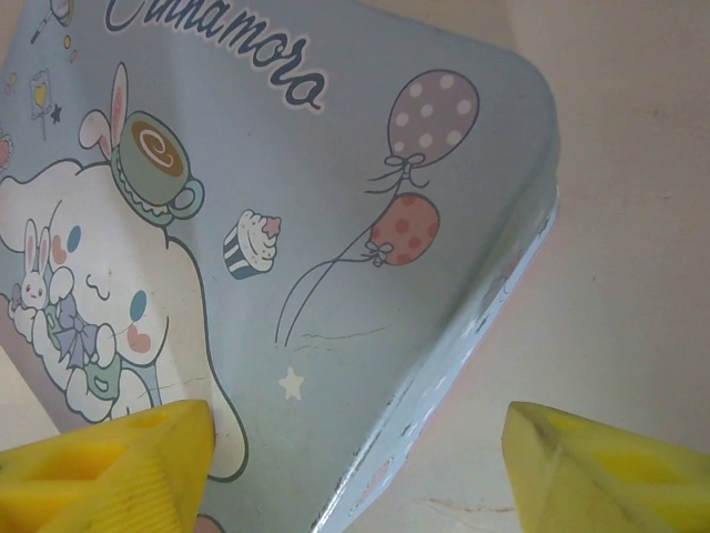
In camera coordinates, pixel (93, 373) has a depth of 4.5 inches.
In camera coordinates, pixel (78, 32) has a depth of 4.9 inches.
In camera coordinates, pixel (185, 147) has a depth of 4.0 inches.
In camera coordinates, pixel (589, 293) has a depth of 4.9 inches.
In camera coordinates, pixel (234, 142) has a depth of 3.7 inches.
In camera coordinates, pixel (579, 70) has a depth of 5.1 inches.
